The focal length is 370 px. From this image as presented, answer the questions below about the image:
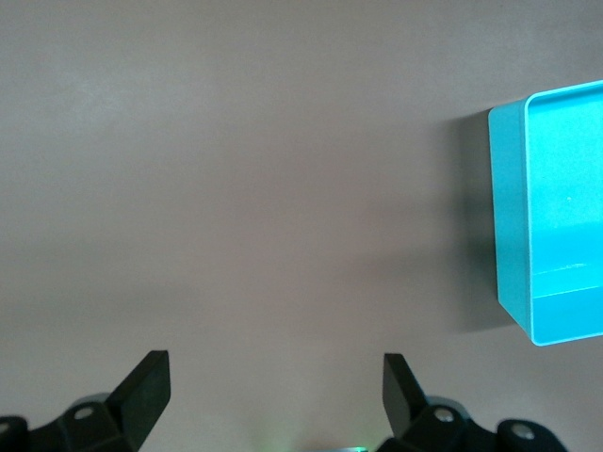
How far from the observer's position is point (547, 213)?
526mm

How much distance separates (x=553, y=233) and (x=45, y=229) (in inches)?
28.95

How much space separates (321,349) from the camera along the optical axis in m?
0.576

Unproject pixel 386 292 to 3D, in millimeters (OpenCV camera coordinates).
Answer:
(126, 99, 553)

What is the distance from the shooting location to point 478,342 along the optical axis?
581 mm

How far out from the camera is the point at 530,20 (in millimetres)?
462

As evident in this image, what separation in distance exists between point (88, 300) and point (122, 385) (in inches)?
19.63

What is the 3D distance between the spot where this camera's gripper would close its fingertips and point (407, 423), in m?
0.066

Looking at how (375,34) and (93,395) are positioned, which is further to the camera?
(93,395)

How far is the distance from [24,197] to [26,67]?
0.558 feet

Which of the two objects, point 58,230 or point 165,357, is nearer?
point 165,357

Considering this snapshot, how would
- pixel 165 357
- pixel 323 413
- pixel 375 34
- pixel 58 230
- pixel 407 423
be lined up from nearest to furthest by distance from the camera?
pixel 407 423 < pixel 165 357 < pixel 375 34 < pixel 58 230 < pixel 323 413

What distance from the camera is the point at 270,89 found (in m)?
0.474

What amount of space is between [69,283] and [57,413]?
0.776 feet

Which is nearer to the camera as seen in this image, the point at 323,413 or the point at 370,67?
the point at 370,67

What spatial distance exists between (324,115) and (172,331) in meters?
0.393

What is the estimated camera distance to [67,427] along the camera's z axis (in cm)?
10.0

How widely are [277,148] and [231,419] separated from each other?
0.451 meters

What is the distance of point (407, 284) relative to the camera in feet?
1.809

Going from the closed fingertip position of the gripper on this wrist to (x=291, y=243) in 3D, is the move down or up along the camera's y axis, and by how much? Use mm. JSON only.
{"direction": "up", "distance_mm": 37}

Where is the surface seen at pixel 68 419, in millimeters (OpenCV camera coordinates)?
(-67, 54, 102)

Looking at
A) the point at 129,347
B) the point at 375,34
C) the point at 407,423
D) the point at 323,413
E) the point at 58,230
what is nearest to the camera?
the point at 407,423

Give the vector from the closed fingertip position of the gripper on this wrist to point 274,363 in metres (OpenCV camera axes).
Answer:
(-0.036, 0.158, 0.416)

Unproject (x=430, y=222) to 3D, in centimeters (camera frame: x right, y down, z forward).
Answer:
(18.3, -0.7, 52.7)

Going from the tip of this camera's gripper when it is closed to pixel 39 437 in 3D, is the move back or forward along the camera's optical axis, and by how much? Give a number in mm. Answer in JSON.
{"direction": "back", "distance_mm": 61}

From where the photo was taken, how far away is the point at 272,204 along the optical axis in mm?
513

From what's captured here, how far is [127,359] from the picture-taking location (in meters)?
0.569
